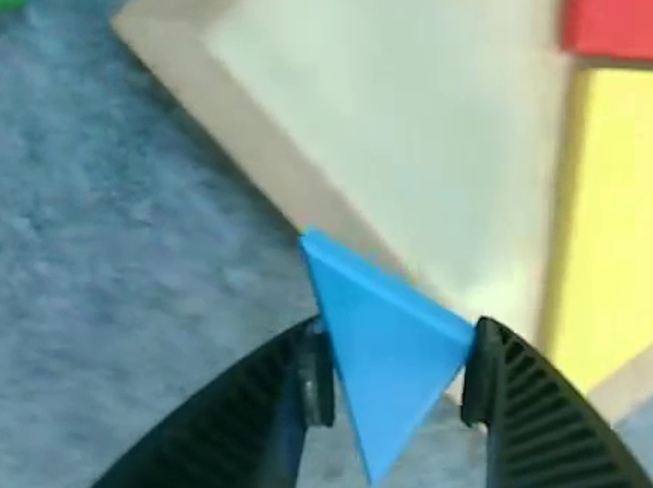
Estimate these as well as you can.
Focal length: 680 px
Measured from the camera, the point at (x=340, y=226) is 133 millimetres away.
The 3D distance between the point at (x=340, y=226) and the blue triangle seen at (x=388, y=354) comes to 30 millimetres.
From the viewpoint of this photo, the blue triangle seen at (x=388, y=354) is 113 millimetres away.
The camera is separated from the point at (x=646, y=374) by 128 millimetres.
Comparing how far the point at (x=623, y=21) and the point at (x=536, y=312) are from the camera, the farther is the point at (x=536, y=312).
